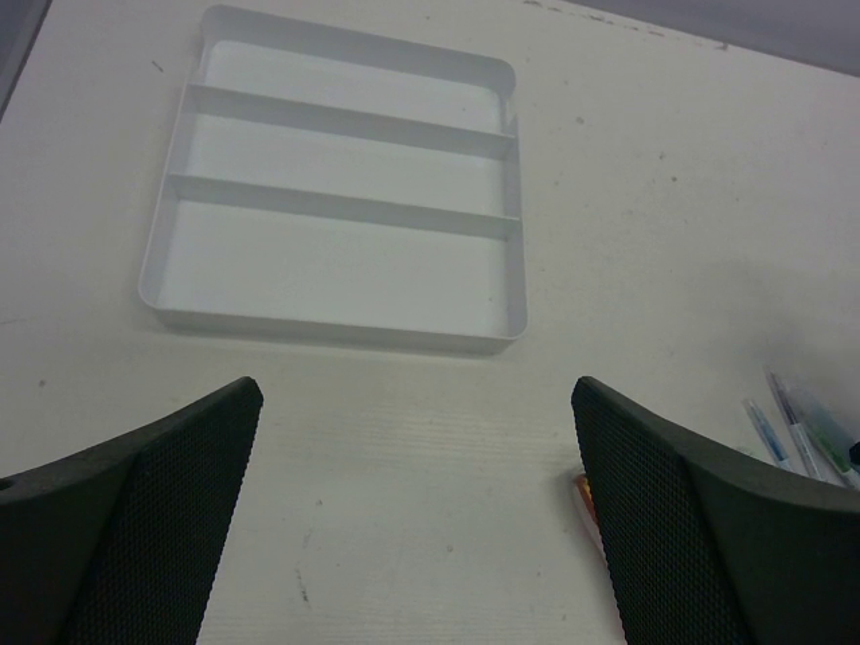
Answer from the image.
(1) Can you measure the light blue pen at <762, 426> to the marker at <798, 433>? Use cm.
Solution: Around 3.6 centimeters.
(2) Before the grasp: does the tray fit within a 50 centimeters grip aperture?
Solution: Yep.
